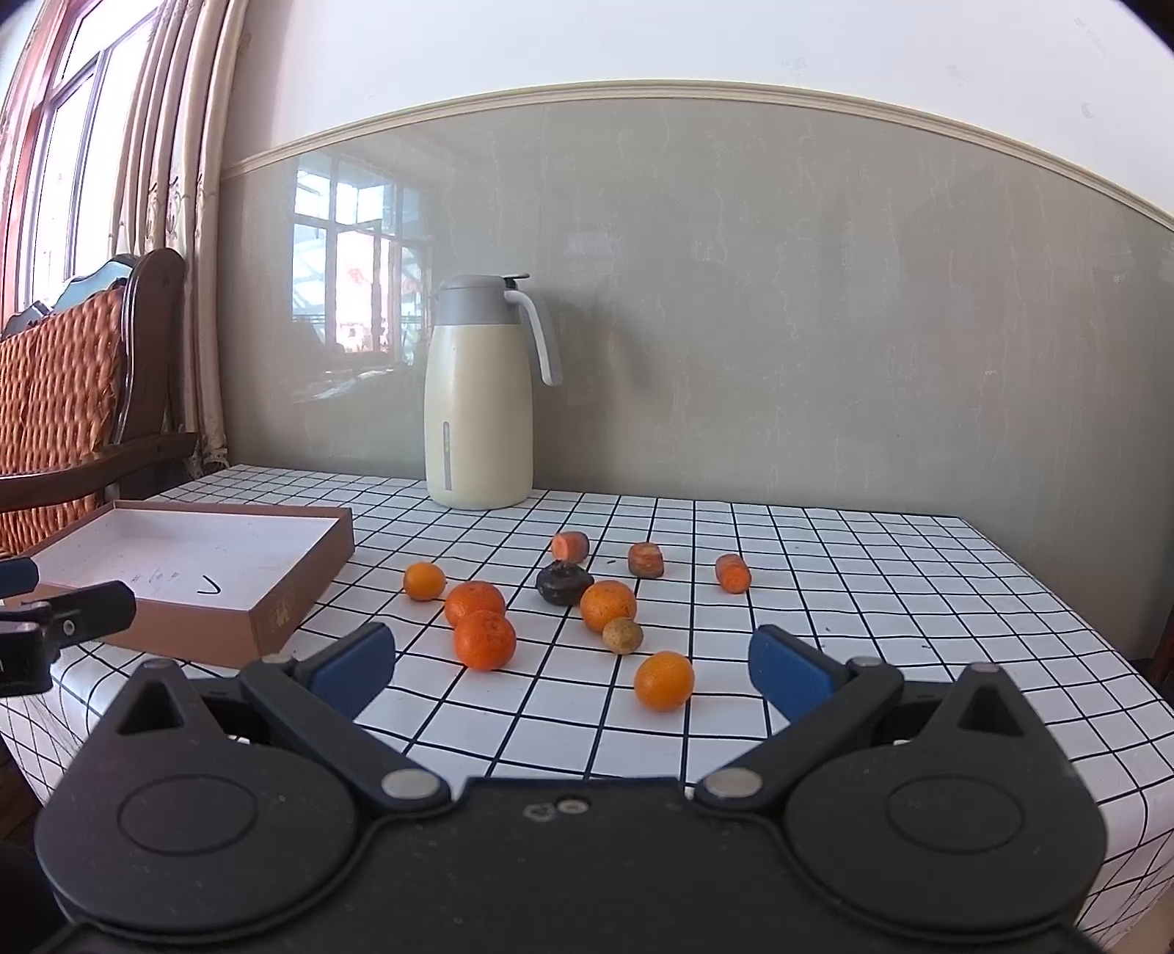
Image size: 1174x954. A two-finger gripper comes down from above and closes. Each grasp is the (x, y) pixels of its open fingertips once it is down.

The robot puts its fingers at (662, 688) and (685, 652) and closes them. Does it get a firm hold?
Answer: No

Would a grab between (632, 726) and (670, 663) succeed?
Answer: Yes

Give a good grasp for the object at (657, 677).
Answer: [[616, 672], [714, 720]]

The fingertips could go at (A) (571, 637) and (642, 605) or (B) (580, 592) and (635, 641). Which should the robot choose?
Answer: A

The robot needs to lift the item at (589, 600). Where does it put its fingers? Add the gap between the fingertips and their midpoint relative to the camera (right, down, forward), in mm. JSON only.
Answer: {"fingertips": [[573, 643], [653, 613]], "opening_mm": 72, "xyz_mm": [29, 90, 376]}

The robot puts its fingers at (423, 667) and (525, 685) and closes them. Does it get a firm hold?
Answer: No

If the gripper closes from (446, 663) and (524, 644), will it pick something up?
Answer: Yes

